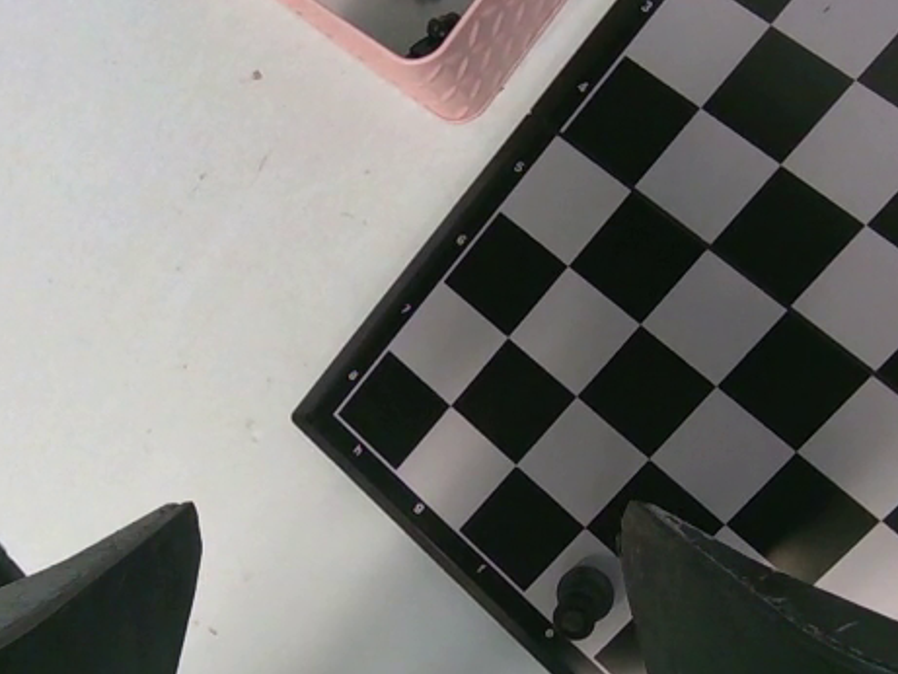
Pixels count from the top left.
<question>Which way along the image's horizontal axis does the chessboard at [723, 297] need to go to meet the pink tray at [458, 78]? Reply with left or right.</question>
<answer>left</answer>
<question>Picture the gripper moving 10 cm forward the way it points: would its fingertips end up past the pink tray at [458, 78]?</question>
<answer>nope</answer>
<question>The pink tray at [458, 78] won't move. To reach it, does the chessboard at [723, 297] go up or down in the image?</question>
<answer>up</answer>
